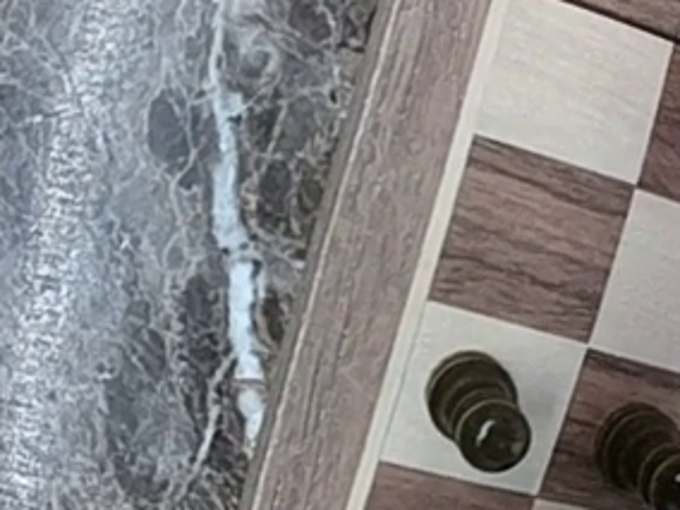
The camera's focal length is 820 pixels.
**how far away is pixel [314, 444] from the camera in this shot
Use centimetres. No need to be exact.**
~14 cm

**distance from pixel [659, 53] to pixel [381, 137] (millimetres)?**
~52 mm

